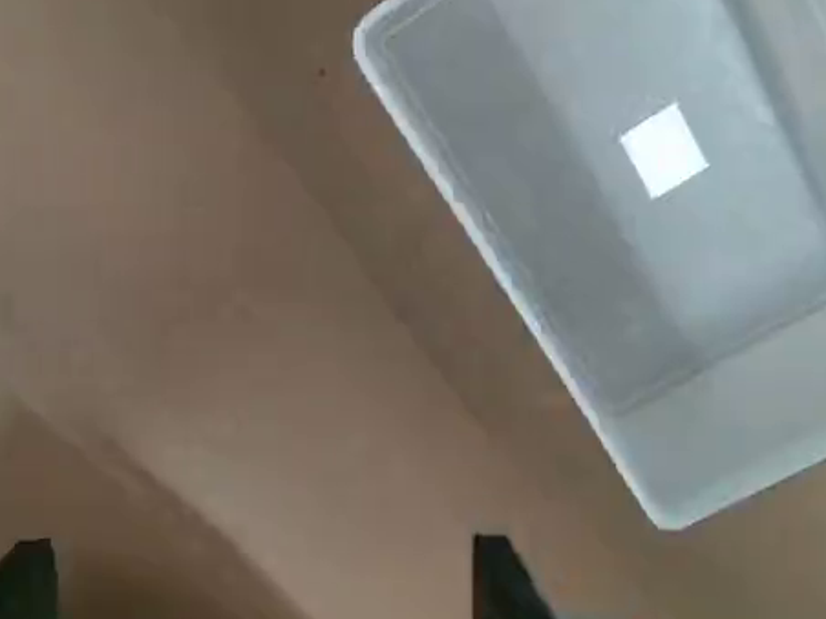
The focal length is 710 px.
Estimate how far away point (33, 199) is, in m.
0.431
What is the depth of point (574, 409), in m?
0.471
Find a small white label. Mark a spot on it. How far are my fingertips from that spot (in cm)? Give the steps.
Where the fingertips would meet: at (270, 541), depth ≈ 15.6 cm
Small white label: at (662, 148), depth ≈ 41.0 cm
Forward = object depth − fingertip depth = 41.0 − 15.6 = 25.4 cm
Right of the fingertips ≈ 21.4 cm
Down from the fingertips ≈ -13.9 cm
Distance = √(forward² + right² + down²) = √(25.4² + 21.4² + (-13.9)²) = 36.0 cm
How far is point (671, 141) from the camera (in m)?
0.408
